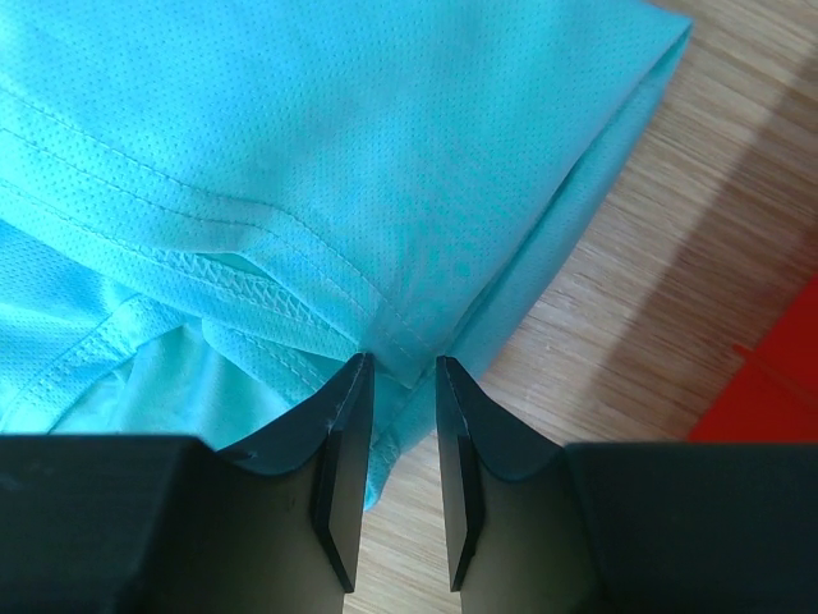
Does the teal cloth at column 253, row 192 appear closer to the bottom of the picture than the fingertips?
no
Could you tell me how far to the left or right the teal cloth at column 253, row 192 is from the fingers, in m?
0.036 metres to the left
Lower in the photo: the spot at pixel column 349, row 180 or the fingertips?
the fingertips
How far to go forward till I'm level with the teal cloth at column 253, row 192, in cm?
1.7 centimetres
